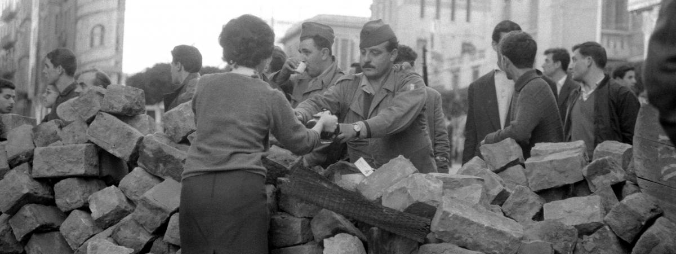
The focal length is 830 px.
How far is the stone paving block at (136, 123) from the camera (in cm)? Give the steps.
Edge pixels: (118, 117), (155, 130)
Physical size ≈ 27.5 cm
Apparent size = √((155 - 118)² + (130 - 117)²) = 39 px
Distance = focal length × physical size / apparent size = 830 × 27.5 / 39 = 585.3 cm
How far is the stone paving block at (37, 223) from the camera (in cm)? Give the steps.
Edge pixels: (12, 232), (65, 214)
Physical size ≈ 39.0 cm
Apparent size = √((65 - 12)² + (232 - 214)²) = 56 px
Distance = focal length × physical size / apparent size = 830 × 39.0 / 56 = 578.0 cm
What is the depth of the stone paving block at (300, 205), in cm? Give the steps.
Edge pixels: (277, 193), (318, 211)
Physical size ≈ 23.3 cm
Apparent size = √((318 - 277)² + (211 - 193)²) = 45 px
Distance = focal length × physical size / apparent size = 830 × 23.3 / 45 = 429.8 cm
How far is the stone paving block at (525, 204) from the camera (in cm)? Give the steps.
Edge pixels: (529, 188), (508, 217)
Physical size ≈ 20.6 cm
Apparent size = √((529 - 508)² + (217 - 188)²) = 36 px
Distance = focal length × physical size / apparent size = 830 × 20.6 / 36 = 474.9 cm
